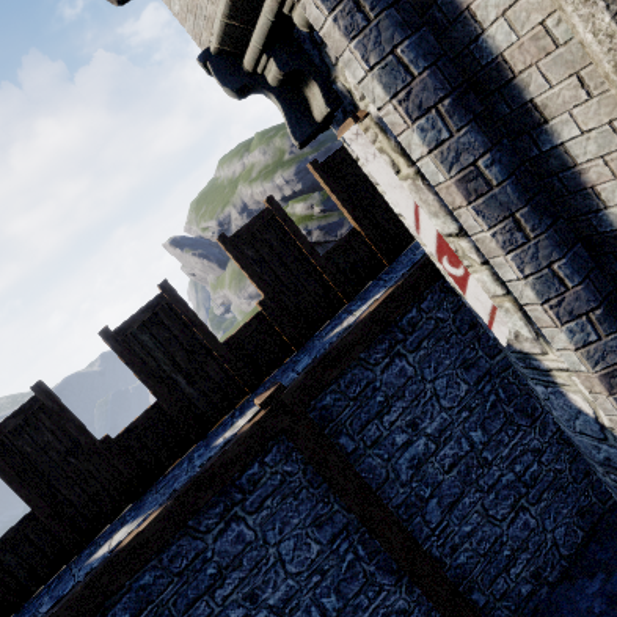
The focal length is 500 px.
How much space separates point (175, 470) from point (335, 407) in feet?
7.53

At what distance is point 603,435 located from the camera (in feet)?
19.0

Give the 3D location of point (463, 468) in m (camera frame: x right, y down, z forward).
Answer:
(2.19, 2.27, 7.24)

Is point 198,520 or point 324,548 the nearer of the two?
point 198,520

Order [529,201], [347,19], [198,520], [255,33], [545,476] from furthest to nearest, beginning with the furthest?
[545,476] → [198,520] → [255,33] → [529,201] → [347,19]

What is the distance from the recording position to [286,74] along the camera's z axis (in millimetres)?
4948

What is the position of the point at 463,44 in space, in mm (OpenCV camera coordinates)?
(1095, -1864, 3568)

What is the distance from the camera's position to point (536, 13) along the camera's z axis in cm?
306

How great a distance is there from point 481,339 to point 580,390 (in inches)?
79.4

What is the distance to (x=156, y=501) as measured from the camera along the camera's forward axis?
607cm

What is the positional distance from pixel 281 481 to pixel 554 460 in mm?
4265

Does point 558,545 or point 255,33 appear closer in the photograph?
point 255,33

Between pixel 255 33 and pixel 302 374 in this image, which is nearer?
pixel 255 33

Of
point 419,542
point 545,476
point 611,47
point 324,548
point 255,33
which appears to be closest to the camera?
point 611,47

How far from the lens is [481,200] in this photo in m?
3.80

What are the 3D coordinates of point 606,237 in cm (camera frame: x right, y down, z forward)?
(221, -53, 381)

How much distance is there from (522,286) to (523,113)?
1297 mm

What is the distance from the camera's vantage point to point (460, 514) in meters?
7.19

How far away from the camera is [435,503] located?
23.2 feet

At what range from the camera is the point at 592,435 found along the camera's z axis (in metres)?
5.95

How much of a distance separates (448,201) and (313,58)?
2.21m

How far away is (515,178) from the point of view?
12.2 ft

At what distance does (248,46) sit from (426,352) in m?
4.50
